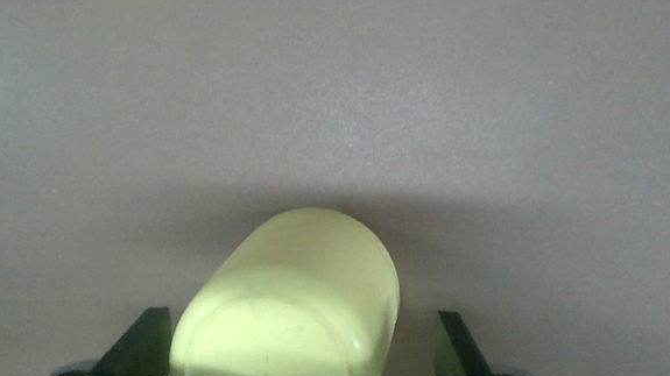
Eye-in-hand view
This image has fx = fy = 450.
Q1. In 3D, how far are the fingertips from the yellow cup in millimeters? Reply in plain English.
A1. Looks like 52 mm.

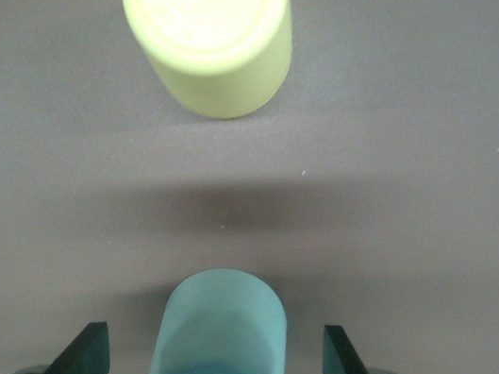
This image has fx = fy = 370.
Q2. In 3D, how far are the fingertips from the yellow cup in millimeters? Reply in plain English.
A2. Looks like 124 mm.

